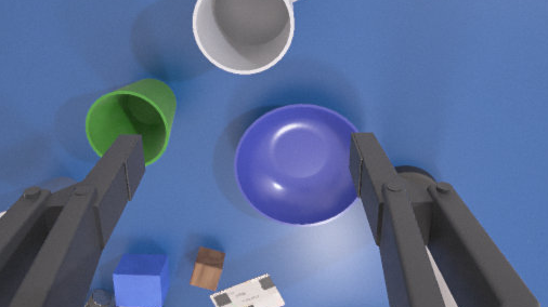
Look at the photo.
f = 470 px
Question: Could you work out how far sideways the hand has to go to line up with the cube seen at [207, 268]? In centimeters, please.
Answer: Around 6.8 cm to the left.

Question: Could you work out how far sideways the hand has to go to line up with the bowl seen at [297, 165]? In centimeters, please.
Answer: Around 4.1 cm to the right.

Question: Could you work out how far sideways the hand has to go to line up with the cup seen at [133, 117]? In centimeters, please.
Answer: Around 14.9 cm to the left.

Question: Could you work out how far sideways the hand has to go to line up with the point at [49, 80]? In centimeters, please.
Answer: Around 24.4 cm to the left.

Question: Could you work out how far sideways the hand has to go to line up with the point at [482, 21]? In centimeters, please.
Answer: Around 23.7 cm to the right.

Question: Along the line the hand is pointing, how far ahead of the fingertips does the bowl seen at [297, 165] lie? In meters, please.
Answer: Looks like 0.321 m.

